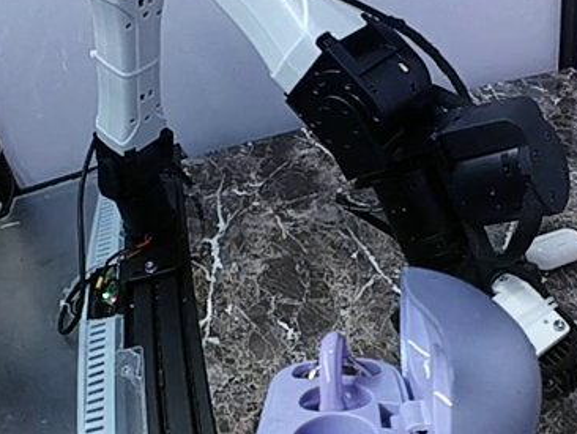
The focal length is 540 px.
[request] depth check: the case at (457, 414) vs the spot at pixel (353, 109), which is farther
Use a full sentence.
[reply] Between the case at (457, 414) and the spot at pixel (353, 109), the more distant from the lens is the spot at pixel (353, 109).
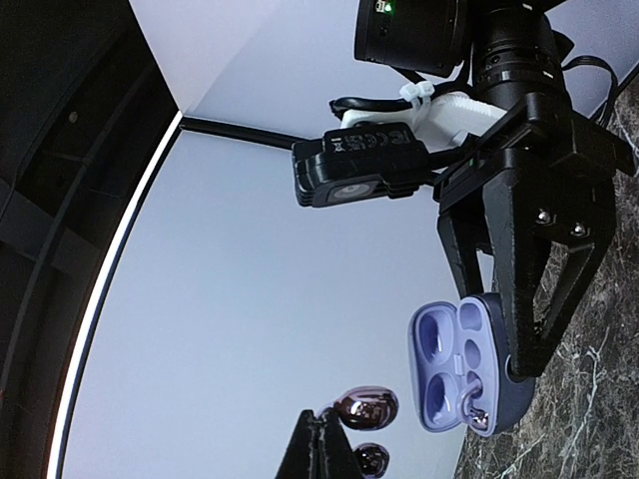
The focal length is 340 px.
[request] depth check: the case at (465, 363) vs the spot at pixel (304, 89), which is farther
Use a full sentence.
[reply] Between the case at (465, 363) and the spot at pixel (304, 89), the more distant from the lens is the spot at pixel (304, 89).
